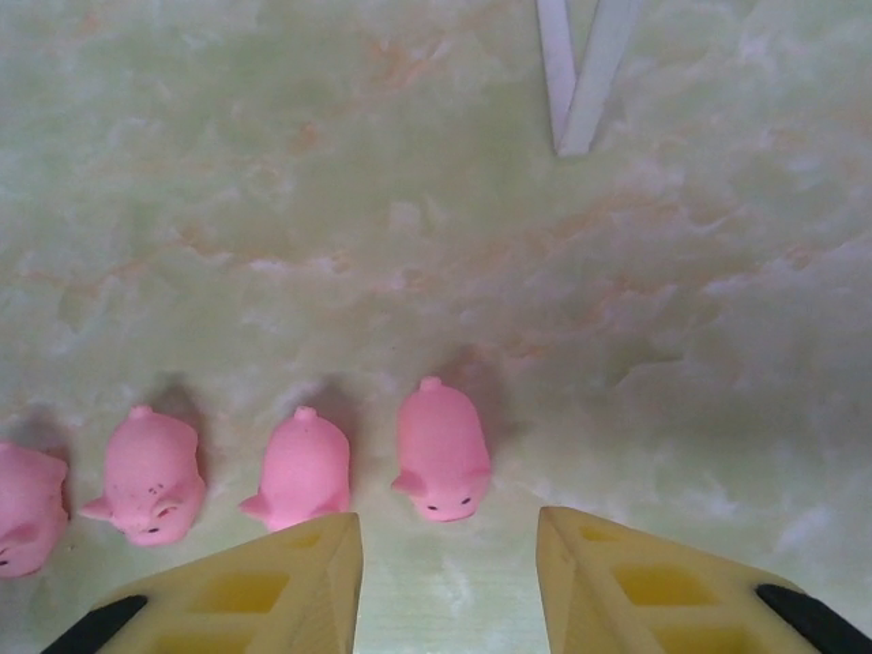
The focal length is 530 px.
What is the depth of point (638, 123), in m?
0.213
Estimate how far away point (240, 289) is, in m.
0.214
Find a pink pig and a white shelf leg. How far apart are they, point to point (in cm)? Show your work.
Pink pig: at (153, 496), depth ≈ 17.8 cm
White shelf leg: at (577, 98), depth ≈ 17.2 cm
Gap across the image ≈ 19.3 cm
Depth gap = 17.8 - 17.2 = 0.6 cm
Distance = √(gap across the image² + depth gap²) = √(19.3² + 0.6²) = 19.3 cm
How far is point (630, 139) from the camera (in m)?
0.212
